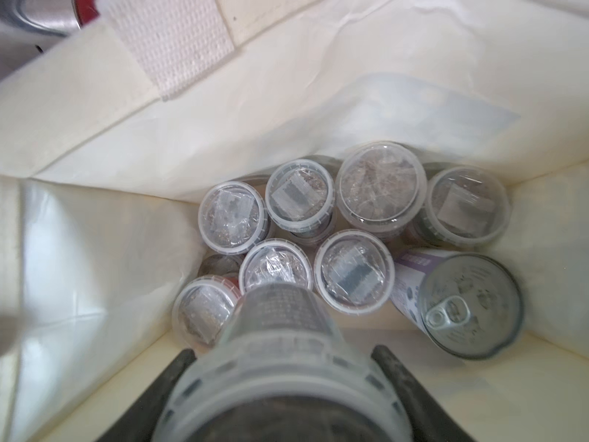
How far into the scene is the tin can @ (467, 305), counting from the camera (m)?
Around 0.193 meters
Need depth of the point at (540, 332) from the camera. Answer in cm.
Around 18.3 centimeters
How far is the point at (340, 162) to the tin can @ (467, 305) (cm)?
Around 15.9 centimeters
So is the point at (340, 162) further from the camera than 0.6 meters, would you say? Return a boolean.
False
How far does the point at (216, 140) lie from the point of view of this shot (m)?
Around 0.166 meters
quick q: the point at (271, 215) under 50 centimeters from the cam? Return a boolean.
True
